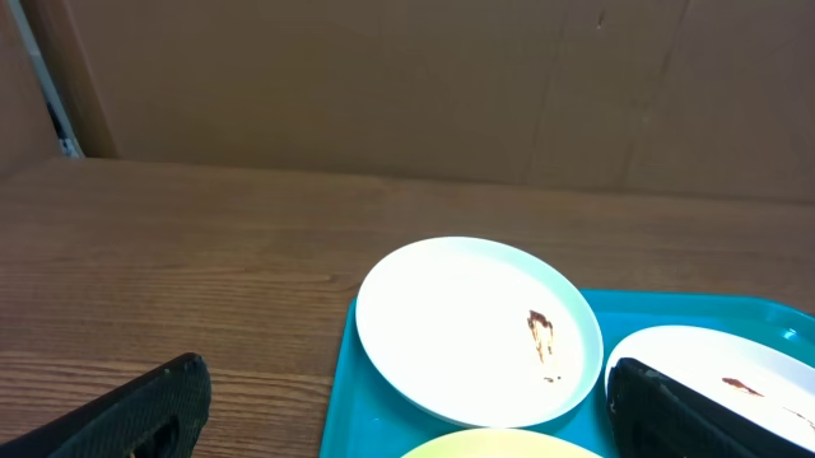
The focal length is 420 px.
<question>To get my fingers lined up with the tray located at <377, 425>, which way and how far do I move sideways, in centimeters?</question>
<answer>Left: 2.0 cm.</answer>
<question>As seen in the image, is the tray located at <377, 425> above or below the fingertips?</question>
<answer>Below.</answer>
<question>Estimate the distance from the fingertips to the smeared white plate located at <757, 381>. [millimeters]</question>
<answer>341 mm.</answer>
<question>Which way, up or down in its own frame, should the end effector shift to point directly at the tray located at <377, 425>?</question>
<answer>Down.</answer>
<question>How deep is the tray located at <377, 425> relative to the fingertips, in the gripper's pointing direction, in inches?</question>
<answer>4.4 in.</answer>
